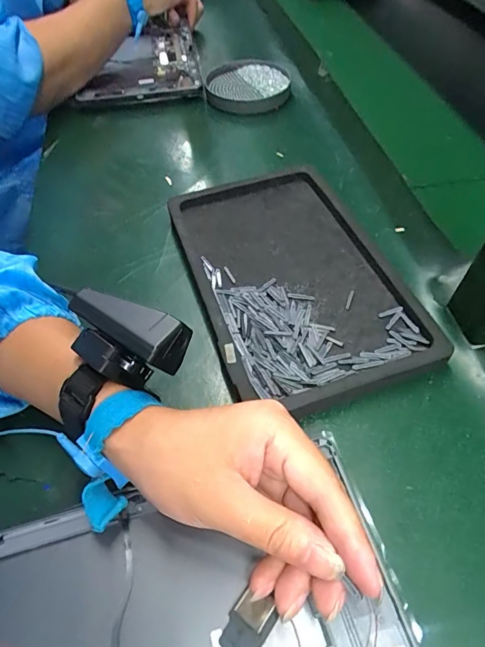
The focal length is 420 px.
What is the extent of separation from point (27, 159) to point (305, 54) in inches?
17.89

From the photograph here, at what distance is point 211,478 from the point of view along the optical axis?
0.186 metres

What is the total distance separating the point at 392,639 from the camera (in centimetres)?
20.1

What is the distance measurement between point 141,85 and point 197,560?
0.566 m

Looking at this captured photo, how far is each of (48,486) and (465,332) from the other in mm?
312

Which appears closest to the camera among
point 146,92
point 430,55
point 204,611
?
point 204,611

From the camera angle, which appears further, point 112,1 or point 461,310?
point 112,1

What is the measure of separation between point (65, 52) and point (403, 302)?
0.534 meters

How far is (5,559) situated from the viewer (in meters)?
0.228

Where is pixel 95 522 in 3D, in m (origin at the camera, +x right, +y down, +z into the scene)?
(-0.076, 0.104, 0.220)

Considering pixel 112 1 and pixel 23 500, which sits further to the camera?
pixel 112 1

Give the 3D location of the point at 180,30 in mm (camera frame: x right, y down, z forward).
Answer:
(-95, -452, 652)

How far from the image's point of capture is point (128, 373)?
23.2 centimetres

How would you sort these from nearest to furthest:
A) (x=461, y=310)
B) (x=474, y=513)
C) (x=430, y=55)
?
(x=474, y=513) → (x=461, y=310) → (x=430, y=55)

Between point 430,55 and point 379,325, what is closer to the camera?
point 379,325

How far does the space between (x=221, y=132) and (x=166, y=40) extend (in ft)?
0.723

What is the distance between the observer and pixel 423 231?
0.392 meters

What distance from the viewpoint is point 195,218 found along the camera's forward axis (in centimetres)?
39.7

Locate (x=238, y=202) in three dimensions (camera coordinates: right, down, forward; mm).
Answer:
(-4, -118, 412)

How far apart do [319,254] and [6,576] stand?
0.309 metres

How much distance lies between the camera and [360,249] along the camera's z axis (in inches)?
14.64

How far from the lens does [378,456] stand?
279 millimetres

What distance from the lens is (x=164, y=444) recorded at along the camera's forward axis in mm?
199
